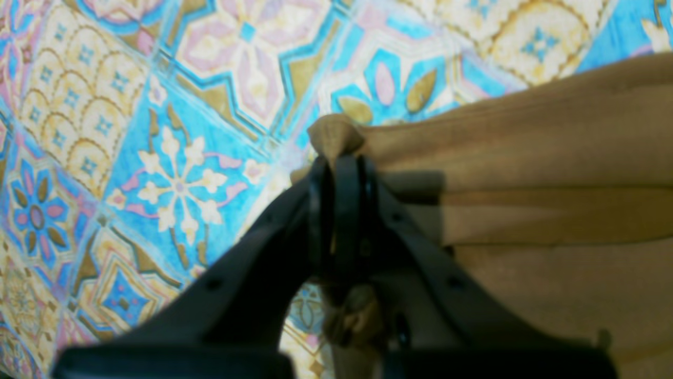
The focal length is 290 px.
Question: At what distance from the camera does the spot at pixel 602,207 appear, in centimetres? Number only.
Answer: 10.6

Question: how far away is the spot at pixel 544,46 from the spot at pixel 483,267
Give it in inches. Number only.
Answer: 3.5

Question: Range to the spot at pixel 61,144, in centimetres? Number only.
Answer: 18.0

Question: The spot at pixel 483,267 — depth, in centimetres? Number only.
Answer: 11.7

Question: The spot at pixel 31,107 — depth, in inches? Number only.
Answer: 7.2

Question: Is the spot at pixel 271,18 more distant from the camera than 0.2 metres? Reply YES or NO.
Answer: NO.

